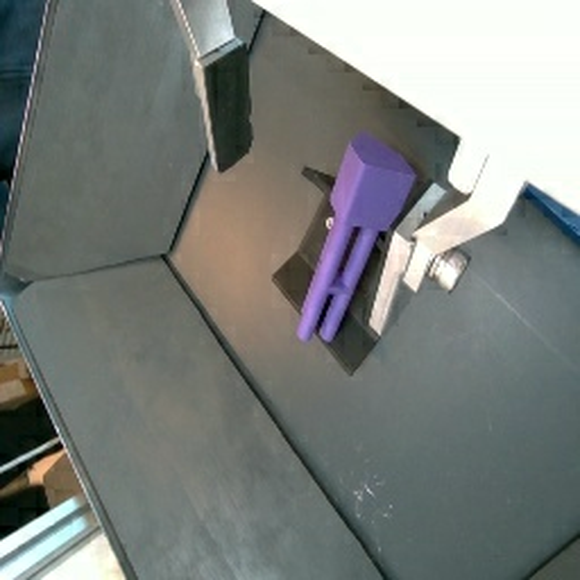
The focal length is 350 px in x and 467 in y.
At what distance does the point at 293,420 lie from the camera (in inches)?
17.40

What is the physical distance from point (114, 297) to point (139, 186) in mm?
127

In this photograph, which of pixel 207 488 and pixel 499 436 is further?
pixel 207 488

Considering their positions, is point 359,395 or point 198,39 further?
point 359,395

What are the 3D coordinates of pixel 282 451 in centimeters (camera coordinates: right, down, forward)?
(-0.2, 14.9, 43.1)

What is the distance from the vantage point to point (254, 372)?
1.533 feet

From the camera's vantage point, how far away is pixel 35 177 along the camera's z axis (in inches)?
18.34

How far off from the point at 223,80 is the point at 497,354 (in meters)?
0.307

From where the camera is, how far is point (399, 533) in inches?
15.03

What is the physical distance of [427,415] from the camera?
359 millimetres

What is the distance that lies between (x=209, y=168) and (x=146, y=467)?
0.299 m

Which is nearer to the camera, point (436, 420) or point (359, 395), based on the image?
point (436, 420)

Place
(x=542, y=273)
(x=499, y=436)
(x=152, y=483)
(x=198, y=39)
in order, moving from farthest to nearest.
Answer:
(x=152, y=483), (x=499, y=436), (x=542, y=273), (x=198, y=39)

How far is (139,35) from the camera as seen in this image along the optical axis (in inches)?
16.26

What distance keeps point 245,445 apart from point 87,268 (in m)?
0.313

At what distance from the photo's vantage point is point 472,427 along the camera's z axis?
0.338 metres

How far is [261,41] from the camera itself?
0.427 meters

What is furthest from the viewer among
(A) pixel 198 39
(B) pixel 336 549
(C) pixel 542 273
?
(B) pixel 336 549

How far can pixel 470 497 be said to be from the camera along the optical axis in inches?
13.51

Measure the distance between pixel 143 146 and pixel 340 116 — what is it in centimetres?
25.9

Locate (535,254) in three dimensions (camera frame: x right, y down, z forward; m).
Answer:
(0.218, -0.023, 0.303)

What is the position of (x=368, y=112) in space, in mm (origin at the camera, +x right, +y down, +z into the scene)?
(88, -139, 368)

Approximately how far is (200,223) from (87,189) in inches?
6.14
